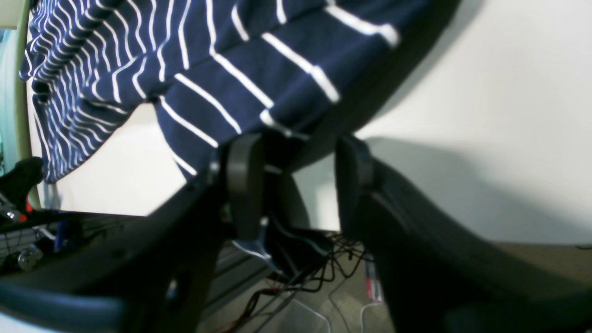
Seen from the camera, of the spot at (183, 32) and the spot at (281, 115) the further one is the spot at (183, 32).
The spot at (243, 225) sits 9.5 centimetres from the camera.
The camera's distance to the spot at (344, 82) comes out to 10.9 centimetres.
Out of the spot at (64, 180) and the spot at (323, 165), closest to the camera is the spot at (323, 165).
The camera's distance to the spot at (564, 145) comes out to 8.4 centimetres.
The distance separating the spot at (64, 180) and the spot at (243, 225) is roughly 47.7 centimetres.
